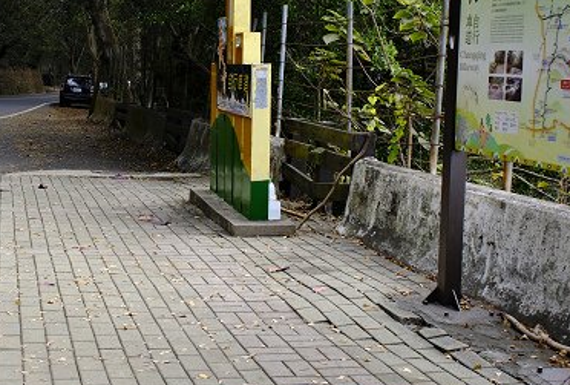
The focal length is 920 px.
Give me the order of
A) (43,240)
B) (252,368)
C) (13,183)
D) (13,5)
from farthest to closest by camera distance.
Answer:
(13,5) > (13,183) > (43,240) > (252,368)

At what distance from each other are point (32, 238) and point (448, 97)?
157 inches

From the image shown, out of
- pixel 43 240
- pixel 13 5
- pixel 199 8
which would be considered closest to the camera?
pixel 43 240

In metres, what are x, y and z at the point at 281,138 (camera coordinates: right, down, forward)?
(-0.05, -0.67, 11.52)

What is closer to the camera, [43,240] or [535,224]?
[535,224]

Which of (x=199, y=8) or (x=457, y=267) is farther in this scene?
(x=199, y=8)

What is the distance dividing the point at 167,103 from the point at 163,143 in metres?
2.76

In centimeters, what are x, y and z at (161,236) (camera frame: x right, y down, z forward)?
(-114, 41, 849)

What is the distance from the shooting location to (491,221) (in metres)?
6.29

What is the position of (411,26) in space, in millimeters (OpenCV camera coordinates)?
(1280, -1686, 9430)

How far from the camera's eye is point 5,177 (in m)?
12.6

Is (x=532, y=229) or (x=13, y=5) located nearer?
(x=532, y=229)

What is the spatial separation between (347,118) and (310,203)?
102 centimetres

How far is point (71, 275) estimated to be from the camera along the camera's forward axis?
668cm

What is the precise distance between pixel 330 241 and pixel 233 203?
1404 millimetres

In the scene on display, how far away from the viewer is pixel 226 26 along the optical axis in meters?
9.81

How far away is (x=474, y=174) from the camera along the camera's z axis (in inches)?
458

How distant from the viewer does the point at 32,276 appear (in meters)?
6.56

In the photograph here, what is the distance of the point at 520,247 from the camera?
5.95m

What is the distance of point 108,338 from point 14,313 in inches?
30.4

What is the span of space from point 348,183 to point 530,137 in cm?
409

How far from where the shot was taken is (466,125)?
19.3 ft

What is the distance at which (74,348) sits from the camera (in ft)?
16.1
